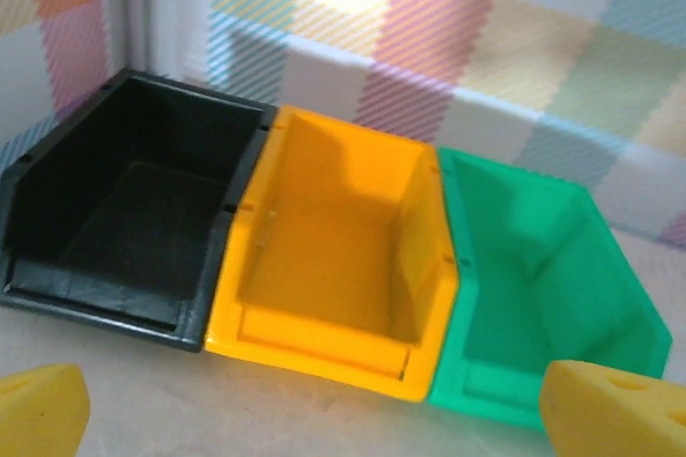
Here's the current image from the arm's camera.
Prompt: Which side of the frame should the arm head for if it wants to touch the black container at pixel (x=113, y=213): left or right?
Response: left

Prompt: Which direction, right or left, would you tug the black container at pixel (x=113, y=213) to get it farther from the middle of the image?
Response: left

